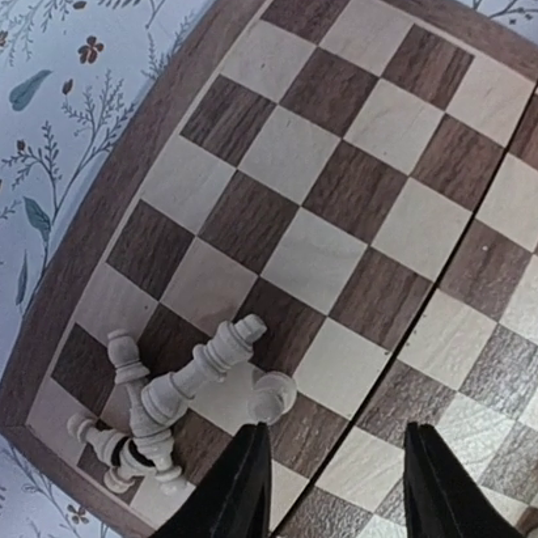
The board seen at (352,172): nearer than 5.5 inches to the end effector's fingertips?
yes
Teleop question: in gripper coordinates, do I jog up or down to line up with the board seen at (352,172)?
up
